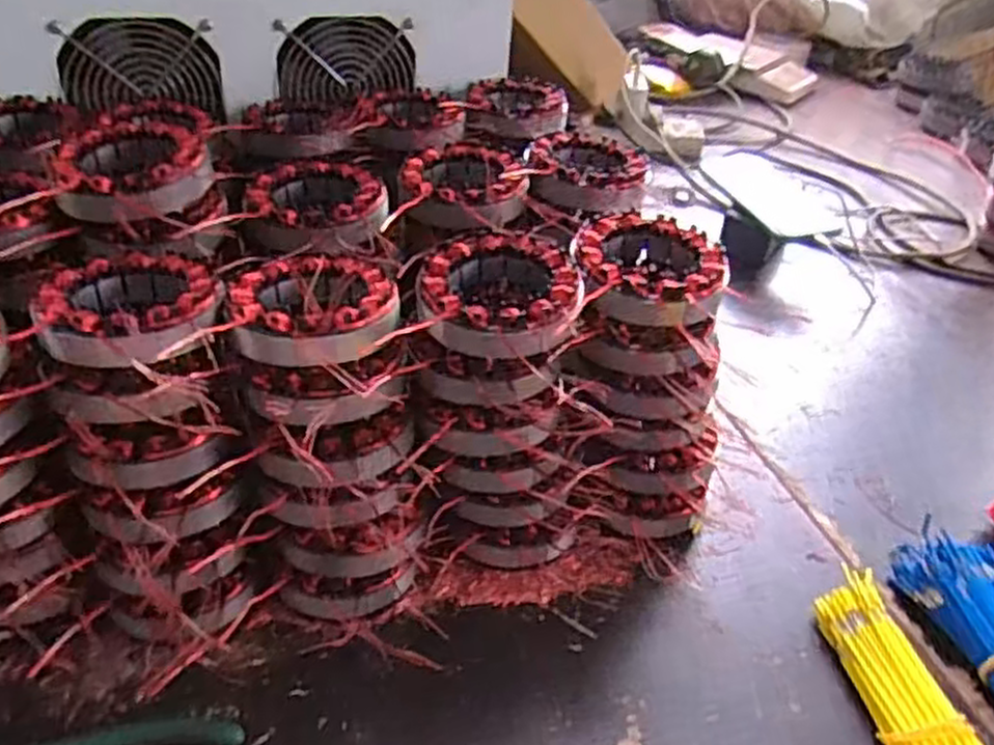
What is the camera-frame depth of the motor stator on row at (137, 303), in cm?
41.3
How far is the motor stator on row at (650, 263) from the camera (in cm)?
46.9
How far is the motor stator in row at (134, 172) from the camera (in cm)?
48.3
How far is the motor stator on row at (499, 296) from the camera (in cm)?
44.8
